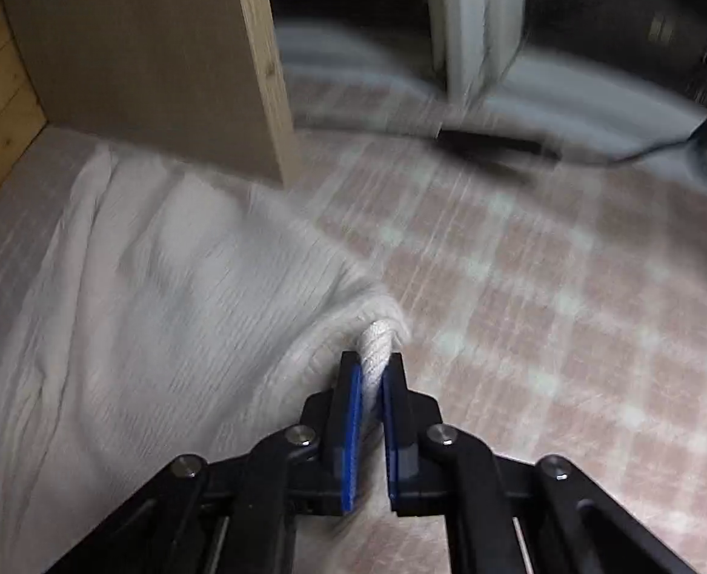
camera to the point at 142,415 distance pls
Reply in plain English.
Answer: It's about 13.9 centimetres away.
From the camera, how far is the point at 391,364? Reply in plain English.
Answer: Looks like 10.8 centimetres.
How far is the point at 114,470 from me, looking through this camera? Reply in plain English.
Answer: 13.0 centimetres or so.
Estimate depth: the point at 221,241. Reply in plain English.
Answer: Estimated at 17.8 centimetres.
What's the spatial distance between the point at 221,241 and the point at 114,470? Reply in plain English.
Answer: approx 12.5 centimetres
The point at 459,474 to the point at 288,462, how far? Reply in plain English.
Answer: About 3.3 centimetres, straight-line.
